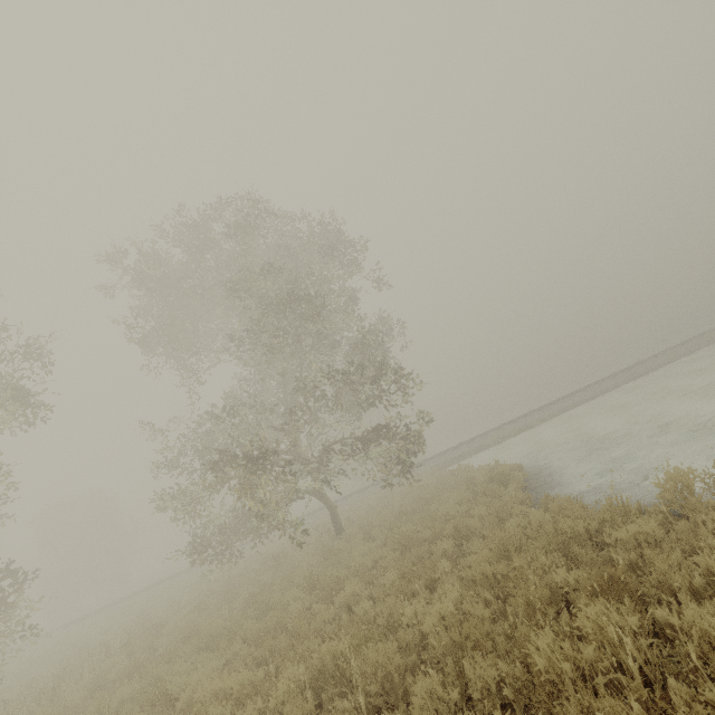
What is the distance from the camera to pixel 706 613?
310 cm

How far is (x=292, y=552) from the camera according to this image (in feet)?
51.5

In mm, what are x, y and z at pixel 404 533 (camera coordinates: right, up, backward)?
(1384, -5130, -10422)

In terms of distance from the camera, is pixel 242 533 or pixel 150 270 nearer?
pixel 150 270

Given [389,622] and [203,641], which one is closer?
[389,622]

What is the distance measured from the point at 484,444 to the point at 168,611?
873 inches

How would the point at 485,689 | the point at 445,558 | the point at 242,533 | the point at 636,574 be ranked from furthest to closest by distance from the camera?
the point at 242,533 → the point at 445,558 → the point at 636,574 → the point at 485,689

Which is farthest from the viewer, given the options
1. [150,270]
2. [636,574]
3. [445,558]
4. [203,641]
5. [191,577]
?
[191,577]

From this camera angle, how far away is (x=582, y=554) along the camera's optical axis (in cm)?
530

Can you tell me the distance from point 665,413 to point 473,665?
1487 cm

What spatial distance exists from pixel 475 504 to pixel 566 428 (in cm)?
1484

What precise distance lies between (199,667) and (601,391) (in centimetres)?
3180

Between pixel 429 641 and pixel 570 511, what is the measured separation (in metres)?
3.29

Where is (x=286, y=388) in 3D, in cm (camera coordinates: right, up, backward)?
(-344, -149, -1731)

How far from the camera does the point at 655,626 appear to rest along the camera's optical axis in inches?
150

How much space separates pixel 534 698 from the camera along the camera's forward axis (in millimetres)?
3207

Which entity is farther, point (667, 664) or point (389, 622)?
point (389, 622)

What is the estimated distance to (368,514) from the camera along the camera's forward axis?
53.9 feet

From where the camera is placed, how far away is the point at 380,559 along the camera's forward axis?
9.64m

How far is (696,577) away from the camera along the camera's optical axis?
12.3ft

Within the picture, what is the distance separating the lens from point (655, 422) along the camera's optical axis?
43.4ft

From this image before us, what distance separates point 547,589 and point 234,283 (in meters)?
11.2
